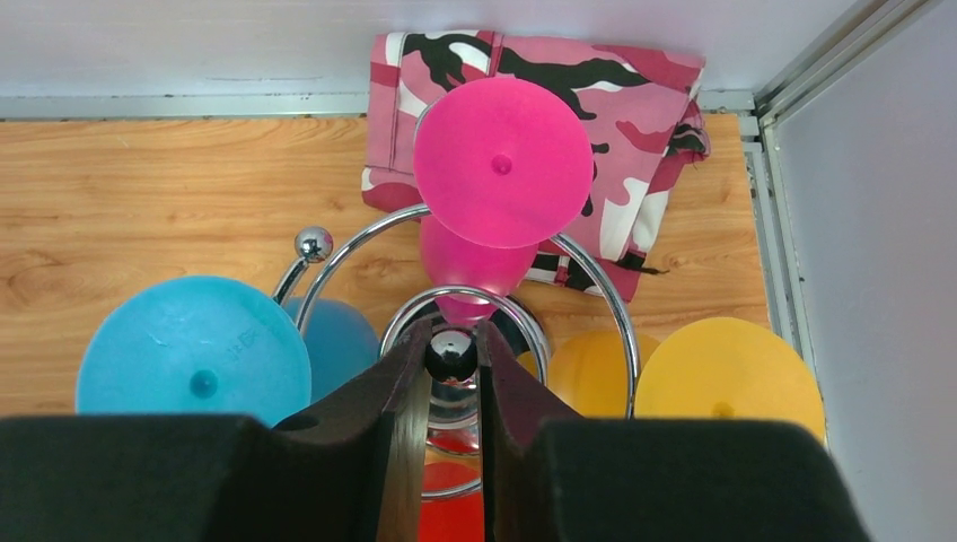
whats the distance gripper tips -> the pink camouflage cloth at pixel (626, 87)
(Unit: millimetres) 327
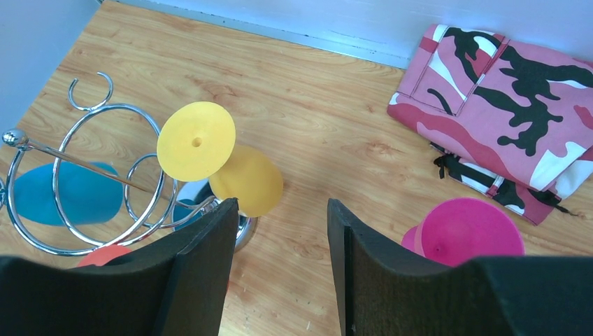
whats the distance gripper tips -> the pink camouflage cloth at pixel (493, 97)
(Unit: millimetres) 375
